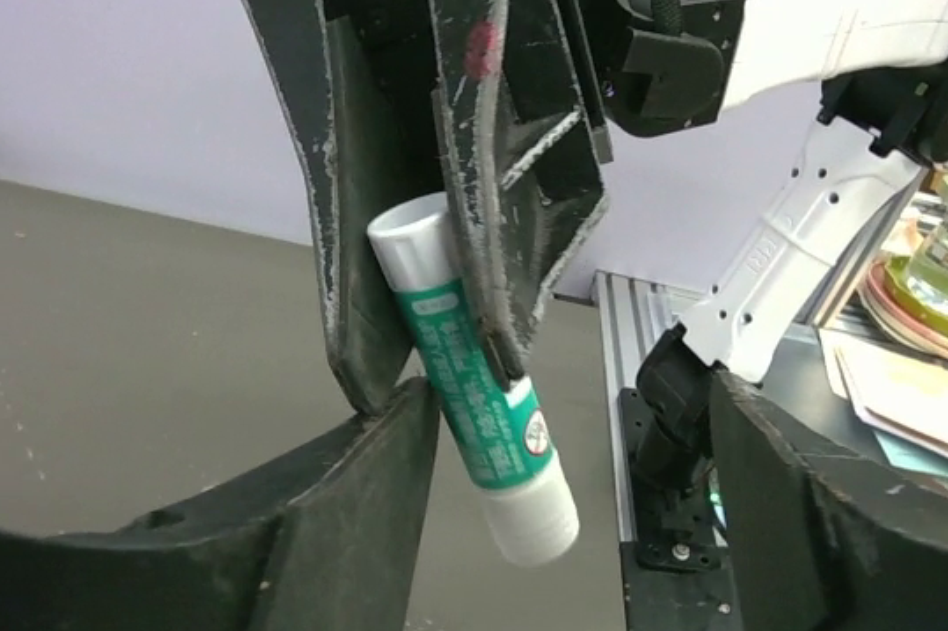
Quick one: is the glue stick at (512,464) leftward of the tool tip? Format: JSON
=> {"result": true}
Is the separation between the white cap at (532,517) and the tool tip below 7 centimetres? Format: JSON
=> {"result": true}
